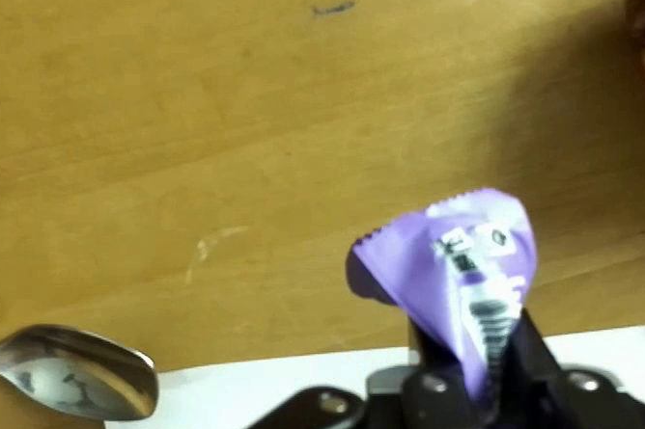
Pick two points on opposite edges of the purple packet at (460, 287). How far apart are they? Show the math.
True span: about 3.3 cm
Edge pixels: (421, 329), (527, 218)
Span in the image = sqrt((527 - 421)^2 + (329 - 218)^2) = 153 px
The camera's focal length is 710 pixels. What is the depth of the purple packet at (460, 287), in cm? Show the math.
Depth = focal length * true span / span in the image = 710 * 3.3 / 153 = 15.3 cm
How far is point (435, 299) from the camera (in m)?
0.14
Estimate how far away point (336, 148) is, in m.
0.26
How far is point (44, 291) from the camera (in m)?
0.27
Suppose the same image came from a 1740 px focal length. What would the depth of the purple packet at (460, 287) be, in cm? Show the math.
Depth = focal length * true span / span in the image = 1740 * 3.3 / 153 = 37.5 cm
